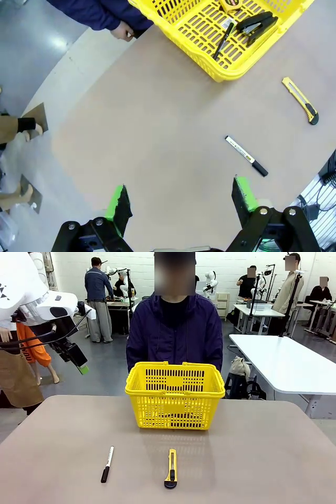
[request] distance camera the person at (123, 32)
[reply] The camera is 68.6 centimeters from the person at (123, 32).
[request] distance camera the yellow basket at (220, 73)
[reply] The camera is 24.9 centimeters from the yellow basket at (220, 73).
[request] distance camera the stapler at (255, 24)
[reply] The camera is 39.1 centimeters from the stapler at (255, 24).
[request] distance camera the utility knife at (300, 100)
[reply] The camera is 39.0 centimeters from the utility knife at (300, 100).
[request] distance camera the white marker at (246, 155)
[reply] The camera is 41.2 centimeters from the white marker at (246, 155).
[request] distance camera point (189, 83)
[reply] The camera is 44.6 centimeters from point (189, 83).
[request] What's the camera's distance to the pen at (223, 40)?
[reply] Approximately 41.6 centimeters.
